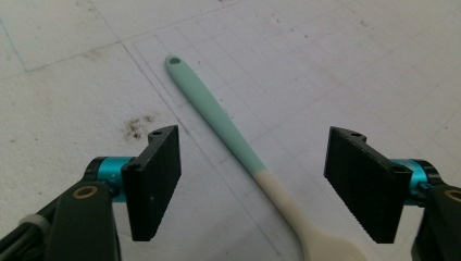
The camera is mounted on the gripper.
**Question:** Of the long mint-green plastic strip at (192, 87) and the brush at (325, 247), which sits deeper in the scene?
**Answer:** long mint-green plastic strip

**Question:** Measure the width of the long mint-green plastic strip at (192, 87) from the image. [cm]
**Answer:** 1.3

